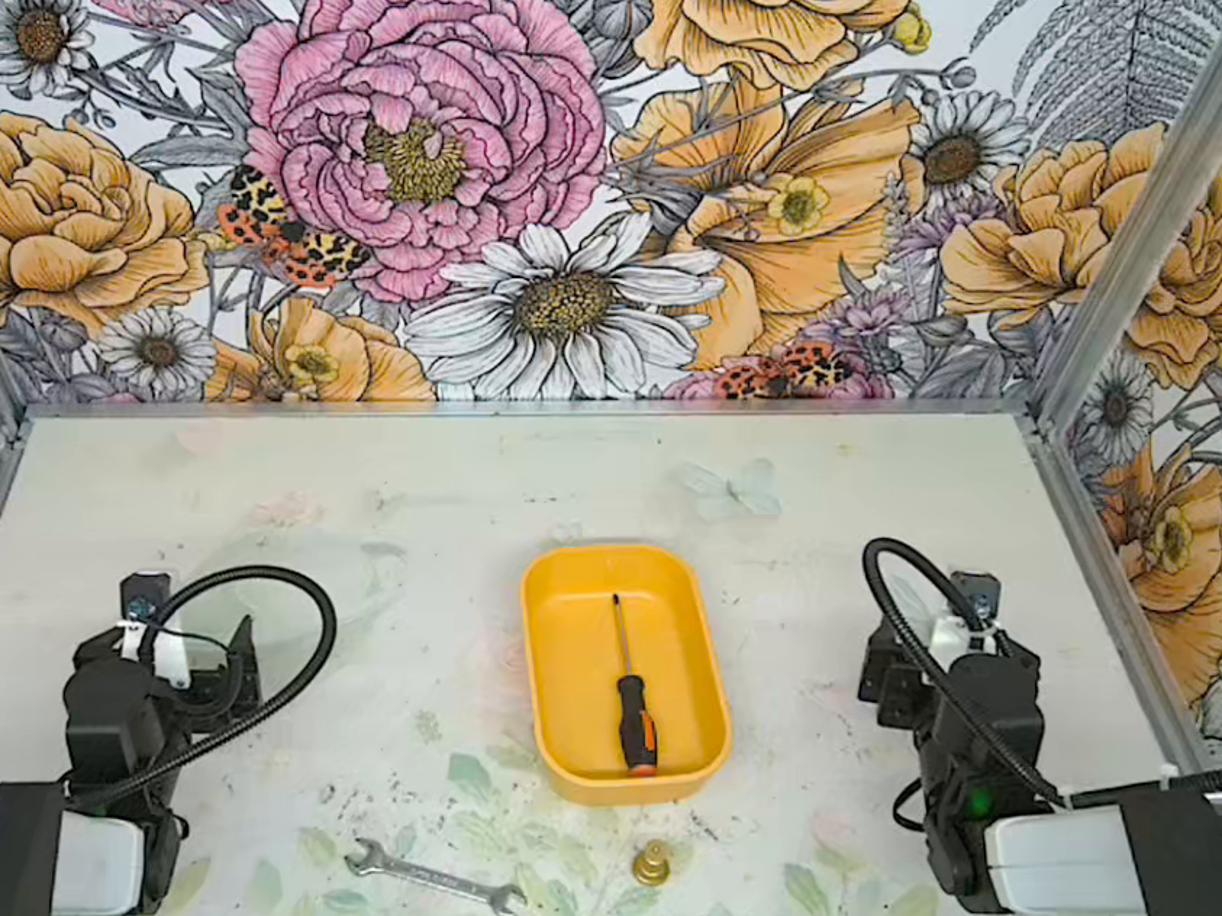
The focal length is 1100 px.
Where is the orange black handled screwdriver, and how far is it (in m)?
(639, 741), 0.947 m
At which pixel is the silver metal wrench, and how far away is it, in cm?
(374, 863), 90.3 cm
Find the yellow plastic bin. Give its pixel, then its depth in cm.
(671, 626), 105.6 cm
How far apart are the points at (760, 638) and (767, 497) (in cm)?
18.0
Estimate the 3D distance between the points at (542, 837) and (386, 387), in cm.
55.9
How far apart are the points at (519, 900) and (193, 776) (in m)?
0.30
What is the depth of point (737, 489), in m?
1.17
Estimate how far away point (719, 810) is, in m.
0.94
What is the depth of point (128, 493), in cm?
115.9
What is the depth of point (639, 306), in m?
1.18
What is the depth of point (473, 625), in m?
1.06
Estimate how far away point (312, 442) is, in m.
1.22
